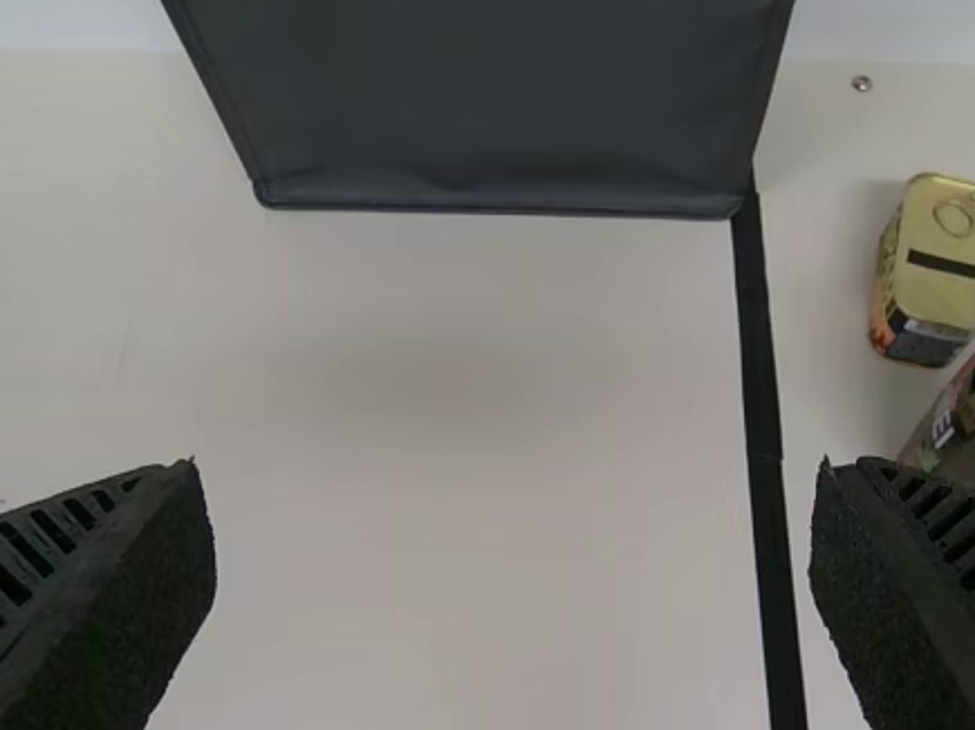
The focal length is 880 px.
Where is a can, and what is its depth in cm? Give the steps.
Position in the image: (940, 249)
Opposite edges: (926, 366), (950, 177)
Apparent size = sqrt((950 - 926)^2 + (366 - 177)^2) = 191 px
True size ≈ 11.0 cm
Distance from the camera = focal length * true size / apparent size = 880 * 11.0 / 191 = 50.7 cm
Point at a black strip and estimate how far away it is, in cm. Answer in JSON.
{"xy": [749, 274], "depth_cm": 52.8}
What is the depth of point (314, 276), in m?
0.523
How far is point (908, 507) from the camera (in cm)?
9.8
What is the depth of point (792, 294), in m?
0.522
